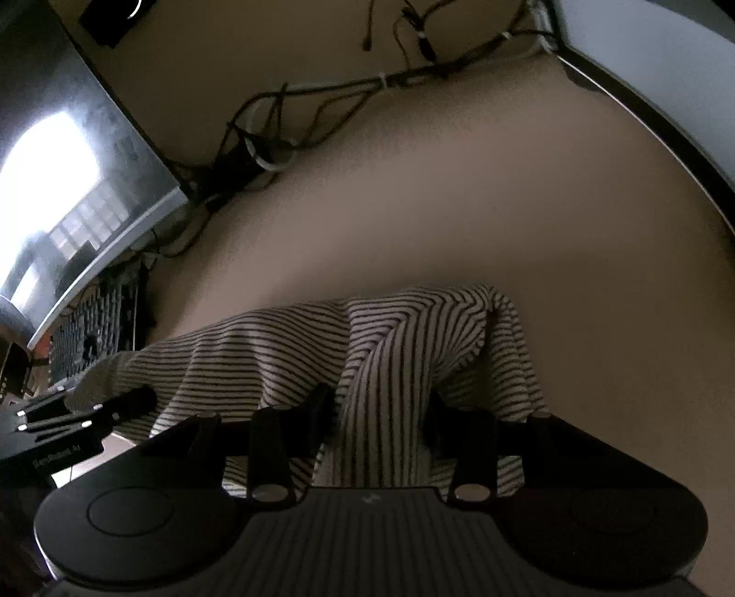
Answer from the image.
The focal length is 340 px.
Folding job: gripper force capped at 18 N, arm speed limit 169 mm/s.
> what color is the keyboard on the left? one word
black
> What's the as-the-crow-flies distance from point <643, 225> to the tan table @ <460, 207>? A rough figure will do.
129 millimeters
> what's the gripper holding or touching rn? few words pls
striped fabric
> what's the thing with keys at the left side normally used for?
It's used for typing input into a computer.
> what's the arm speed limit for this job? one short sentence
The arm speed limit is 169 mm/s.
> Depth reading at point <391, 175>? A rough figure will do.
279 millimeters
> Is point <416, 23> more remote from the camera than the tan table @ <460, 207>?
yes
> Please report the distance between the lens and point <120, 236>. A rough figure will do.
270 millimeters
